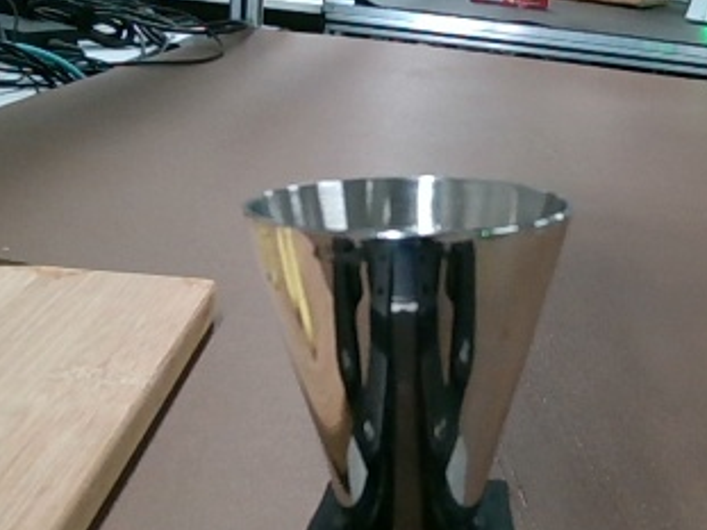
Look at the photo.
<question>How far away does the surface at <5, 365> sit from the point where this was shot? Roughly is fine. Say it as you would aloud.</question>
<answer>thirteen inches</answer>
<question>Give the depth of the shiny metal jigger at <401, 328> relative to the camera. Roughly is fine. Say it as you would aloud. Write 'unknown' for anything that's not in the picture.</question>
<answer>four inches</answer>
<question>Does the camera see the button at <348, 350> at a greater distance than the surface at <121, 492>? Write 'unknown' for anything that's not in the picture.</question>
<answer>unknown</answer>
